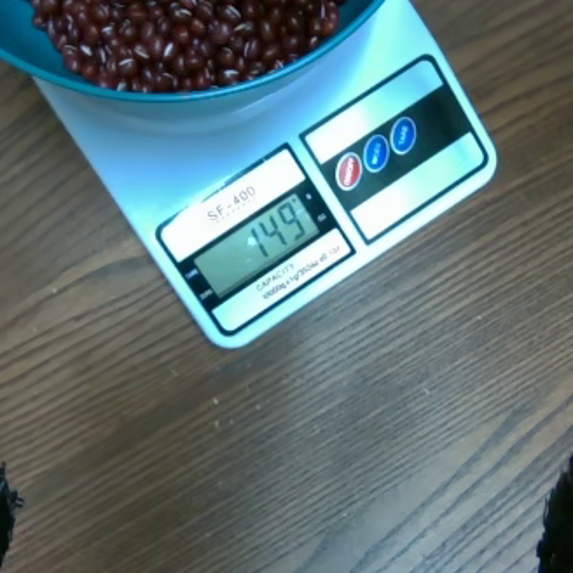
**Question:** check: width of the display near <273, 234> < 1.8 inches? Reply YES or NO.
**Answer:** YES

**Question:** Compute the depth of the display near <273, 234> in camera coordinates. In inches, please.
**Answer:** Roughly 9.7 inches from the viewpoint.

